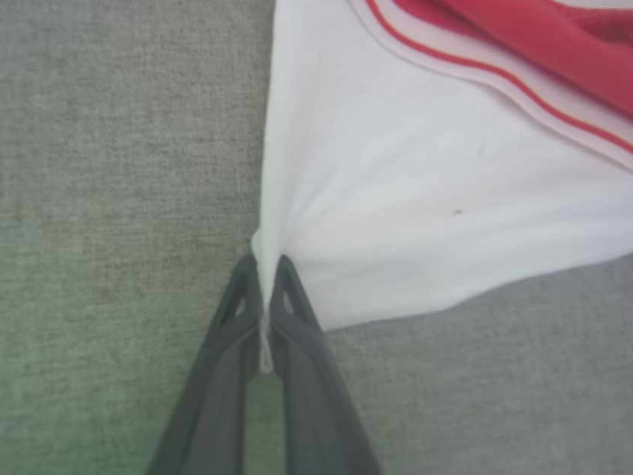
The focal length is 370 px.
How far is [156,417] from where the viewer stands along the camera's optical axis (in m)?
0.092

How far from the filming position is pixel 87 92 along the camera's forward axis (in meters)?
0.097

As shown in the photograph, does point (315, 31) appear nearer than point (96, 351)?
No

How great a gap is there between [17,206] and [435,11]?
136 mm

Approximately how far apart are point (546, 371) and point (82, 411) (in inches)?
5.28

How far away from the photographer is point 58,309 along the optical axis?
3.50 inches

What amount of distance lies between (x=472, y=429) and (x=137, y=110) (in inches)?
5.27

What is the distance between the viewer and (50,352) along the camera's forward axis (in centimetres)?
8.8

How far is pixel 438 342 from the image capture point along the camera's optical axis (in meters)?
0.111

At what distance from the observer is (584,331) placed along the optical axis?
123 mm

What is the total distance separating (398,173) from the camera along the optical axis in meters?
0.110

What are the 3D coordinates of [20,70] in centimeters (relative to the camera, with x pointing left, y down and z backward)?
(8.3, -4.7, -9.4)

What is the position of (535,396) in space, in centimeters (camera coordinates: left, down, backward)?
(-6.7, 4.9, -11.7)

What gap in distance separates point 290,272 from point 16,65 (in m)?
0.097

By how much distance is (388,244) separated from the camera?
105 millimetres

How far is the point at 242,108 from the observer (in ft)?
0.346

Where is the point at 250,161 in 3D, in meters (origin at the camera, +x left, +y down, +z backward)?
(0.019, -0.022, -0.104)

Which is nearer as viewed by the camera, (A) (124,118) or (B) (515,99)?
(A) (124,118)

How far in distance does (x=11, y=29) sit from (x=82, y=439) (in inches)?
4.57
